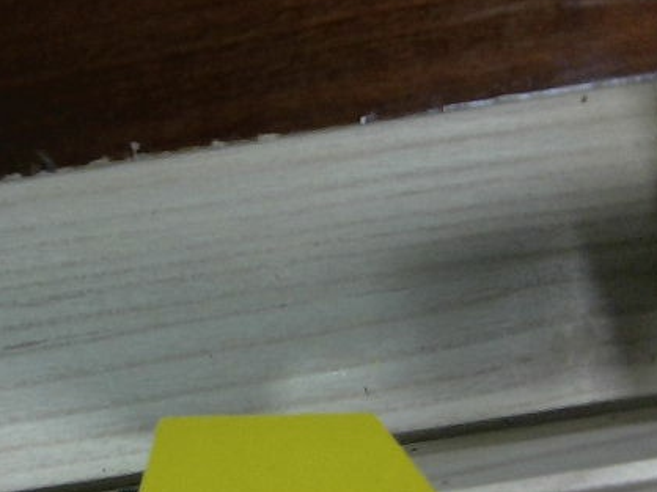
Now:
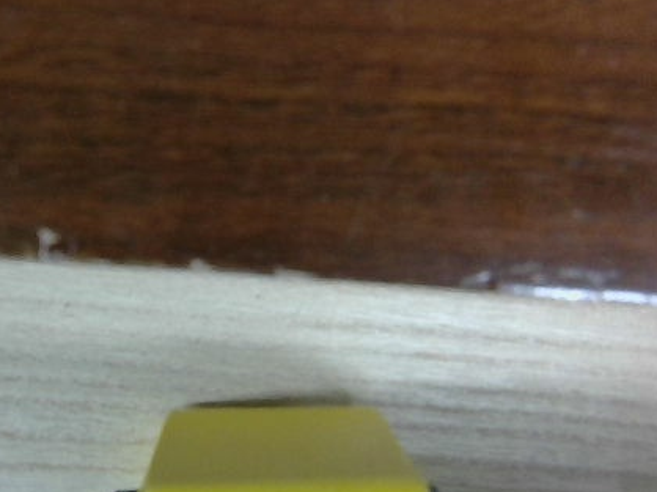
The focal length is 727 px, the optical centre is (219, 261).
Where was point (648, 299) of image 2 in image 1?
[473, 104]
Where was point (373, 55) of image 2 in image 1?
[285, 5]
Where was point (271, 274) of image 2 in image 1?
[257, 141]
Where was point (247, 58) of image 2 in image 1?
[217, 24]
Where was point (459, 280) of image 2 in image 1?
[359, 119]
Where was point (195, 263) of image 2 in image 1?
[214, 142]
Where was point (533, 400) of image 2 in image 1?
[497, 207]
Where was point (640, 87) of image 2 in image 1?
out of view
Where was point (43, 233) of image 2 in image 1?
[132, 144]
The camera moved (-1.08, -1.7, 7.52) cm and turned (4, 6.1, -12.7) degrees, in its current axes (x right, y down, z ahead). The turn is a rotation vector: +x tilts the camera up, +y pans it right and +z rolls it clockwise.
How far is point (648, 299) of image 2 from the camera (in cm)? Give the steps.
In image 1: (473, 104)
Lens distortion: small
Without the rotation = (473, 104) rotated by (-4, -6.1, 12.7) degrees = (409, 209)
Disparity in x = 409 - 648 = -239 px
Pixels from centre = 409 - 219 = 190 px
Depth = (focal length * move right - pixels from centre * move ahead) / disparity = (727 * (-1.08) - 190 * 7.52) / (-239) = (-785.16 - 1428.8) / (-239) = -2213.96 / (-239) = 9.3 cm
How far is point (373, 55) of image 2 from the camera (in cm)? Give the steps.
In image 1: (285, 5)
Lens distortion: small
Without the rotation = (285, 5) rotated by (-4, -6.1, 12.7) degrees = (255, 74)
Disparity in x = 255 - 373 = -118 px
Pixels from centre = 255 - 219 = 36 px
Depth = (focal length * move right - pixels from centre * move ahead) / disparity = (727 * (-1.08) - 36 * 7.52) / (-118) = (-785.16 - 270.72) / (-118) = -1055.88 / (-118) = 8.9 cm
